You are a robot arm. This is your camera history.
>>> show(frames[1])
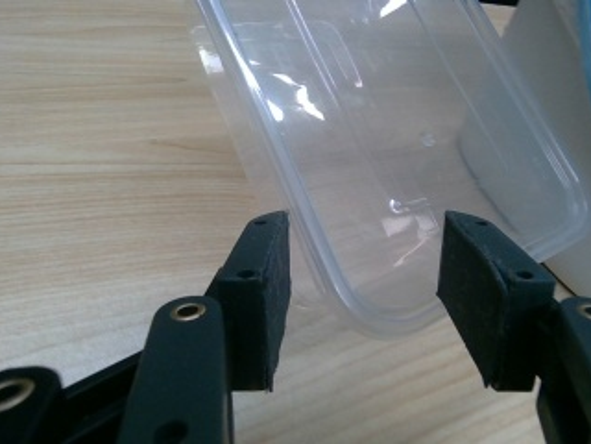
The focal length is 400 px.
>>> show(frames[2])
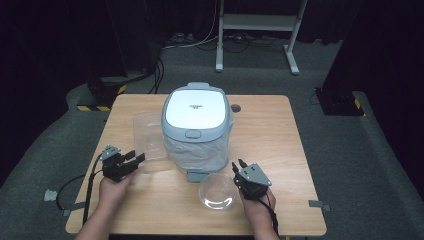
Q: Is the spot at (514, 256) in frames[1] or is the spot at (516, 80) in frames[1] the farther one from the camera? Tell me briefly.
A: Looks like the spot at (516, 80) in frames[1].
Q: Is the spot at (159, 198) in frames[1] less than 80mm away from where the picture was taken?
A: No.
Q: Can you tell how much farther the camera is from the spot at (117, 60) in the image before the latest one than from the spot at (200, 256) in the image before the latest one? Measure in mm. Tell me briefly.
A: by 82mm
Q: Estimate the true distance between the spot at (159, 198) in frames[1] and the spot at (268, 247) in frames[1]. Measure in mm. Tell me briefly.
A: Estimated: 111mm.
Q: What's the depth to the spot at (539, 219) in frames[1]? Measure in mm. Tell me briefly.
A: About 185mm from the camera.
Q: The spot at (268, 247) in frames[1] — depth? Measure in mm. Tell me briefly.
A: Roughly 86mm.
